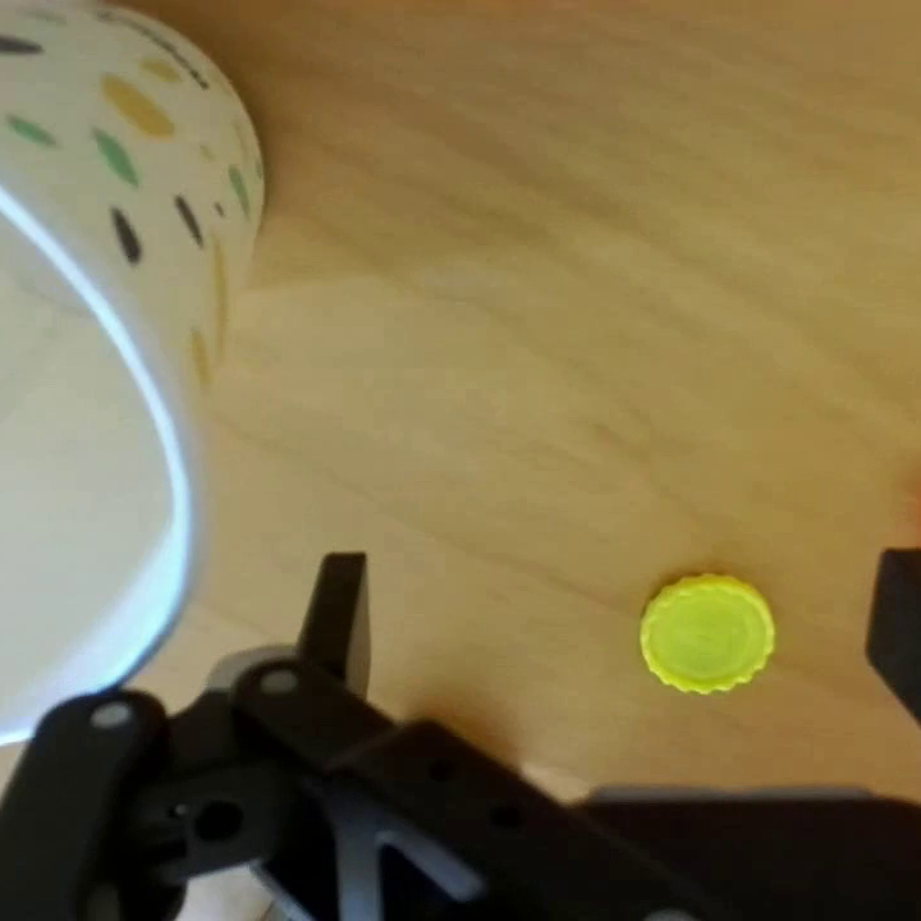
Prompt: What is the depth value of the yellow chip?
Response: About 22.6 centimetres.

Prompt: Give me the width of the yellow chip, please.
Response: About 3.2 centimetres.

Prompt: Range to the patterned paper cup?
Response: About 13.8 centimetres.

